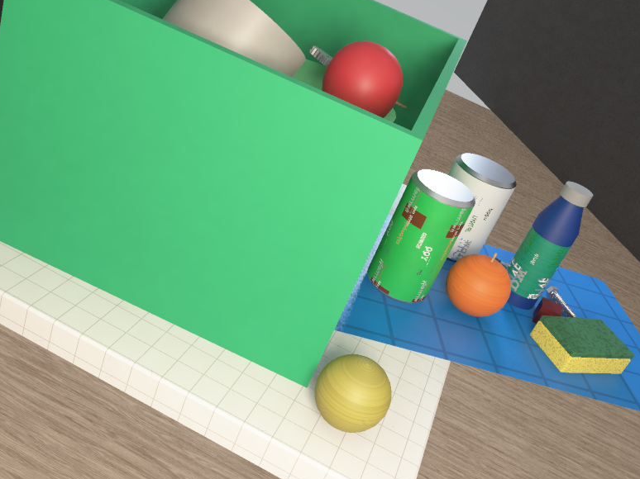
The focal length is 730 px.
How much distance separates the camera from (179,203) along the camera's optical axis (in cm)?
52.7

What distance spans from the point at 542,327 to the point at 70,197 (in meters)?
0.476

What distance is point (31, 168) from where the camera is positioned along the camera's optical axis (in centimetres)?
54.8

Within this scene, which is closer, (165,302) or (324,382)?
(324,382)

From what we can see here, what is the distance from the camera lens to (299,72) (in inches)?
30.69

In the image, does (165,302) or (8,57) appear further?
(165,302)

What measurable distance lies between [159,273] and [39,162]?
122 millimetres

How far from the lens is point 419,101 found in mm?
847

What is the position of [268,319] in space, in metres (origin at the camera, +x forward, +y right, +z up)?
(0.549, -0.039, -0.060)

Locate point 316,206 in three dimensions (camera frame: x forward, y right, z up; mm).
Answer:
(500, -3, 23)

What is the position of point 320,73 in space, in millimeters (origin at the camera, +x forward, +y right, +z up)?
(785, 0, 180)

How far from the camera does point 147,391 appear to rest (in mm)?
525

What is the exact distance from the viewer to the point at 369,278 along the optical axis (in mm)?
733

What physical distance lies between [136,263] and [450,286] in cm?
32.7

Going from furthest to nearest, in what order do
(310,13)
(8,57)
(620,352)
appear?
(310,13) → (620,352) → (8,57)

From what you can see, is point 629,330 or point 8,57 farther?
point 629,330

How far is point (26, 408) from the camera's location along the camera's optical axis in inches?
61.29

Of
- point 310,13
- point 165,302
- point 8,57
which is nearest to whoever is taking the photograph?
point 8,57

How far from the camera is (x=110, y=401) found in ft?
5.432

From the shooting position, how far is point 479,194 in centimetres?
79.6

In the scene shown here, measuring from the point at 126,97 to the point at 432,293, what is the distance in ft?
1.294

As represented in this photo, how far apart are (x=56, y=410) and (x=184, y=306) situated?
1.167 metres

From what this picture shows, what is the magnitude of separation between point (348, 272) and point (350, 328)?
5.94 inches
